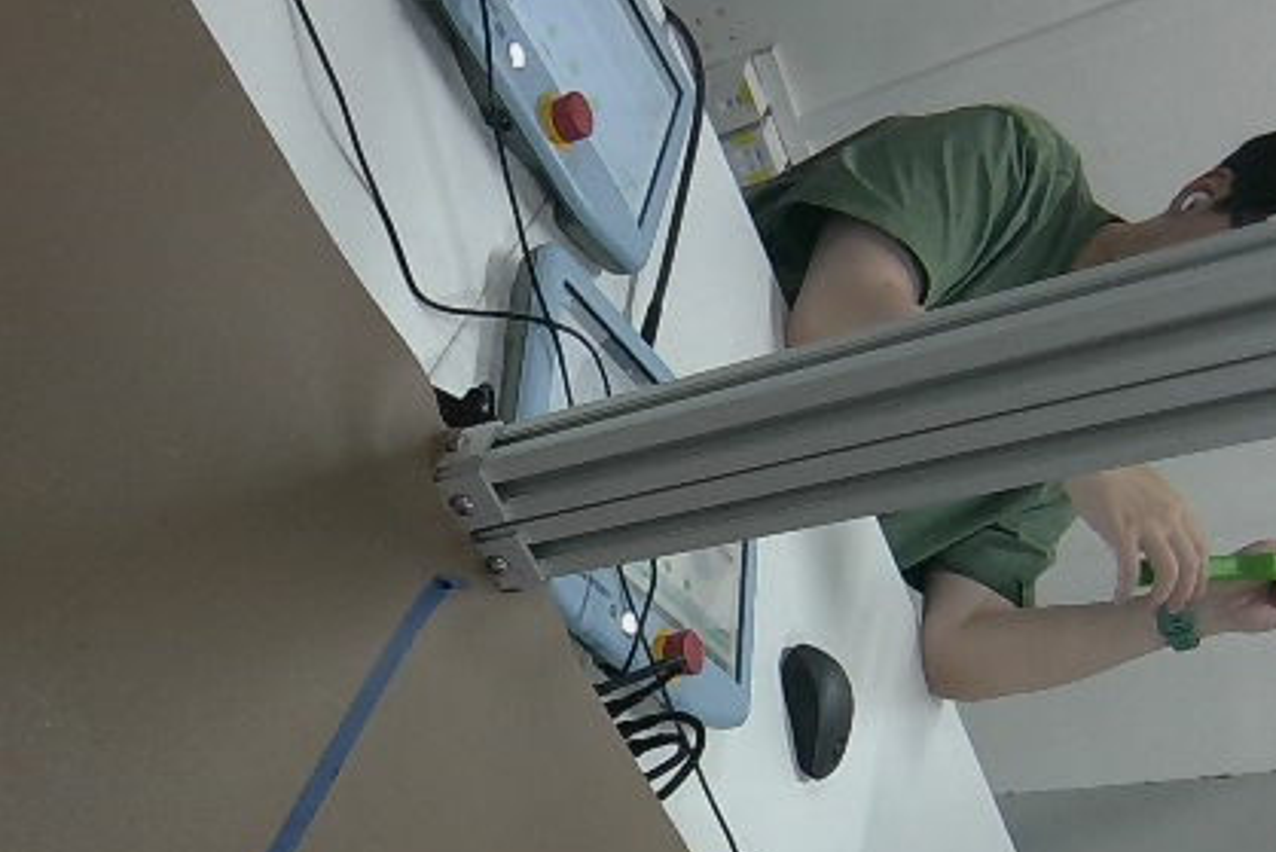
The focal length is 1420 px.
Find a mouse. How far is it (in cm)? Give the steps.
Position in the image: (813, 676)
Opposite edges: (808, 646), (831, 770)
Size in the image = sqrt((831 - 808)^2 + (770 - 646)^2) = 126 px
True size ≈ 10.1 cm
Distance = focal length * true size / size in the image = 1420 * 10.1 / 126 = 113.8 cm
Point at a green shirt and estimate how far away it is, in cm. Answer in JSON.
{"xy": [978, 187], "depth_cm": 126.5}
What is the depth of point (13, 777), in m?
0.391
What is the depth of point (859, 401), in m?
0.491
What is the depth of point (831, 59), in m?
2.324
